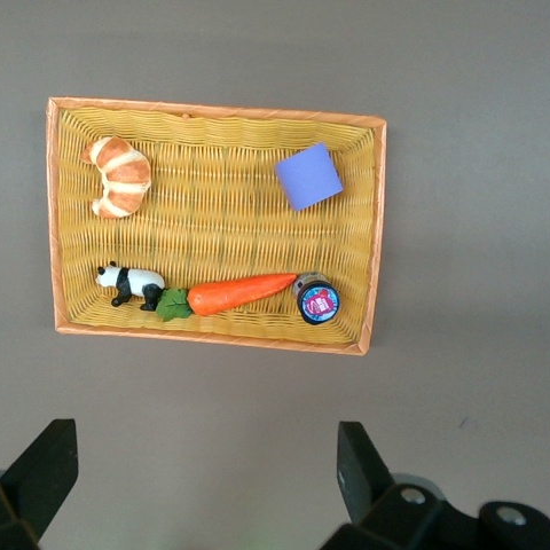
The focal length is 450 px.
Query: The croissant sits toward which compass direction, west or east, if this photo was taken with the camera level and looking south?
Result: east
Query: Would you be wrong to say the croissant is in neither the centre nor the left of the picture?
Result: yes
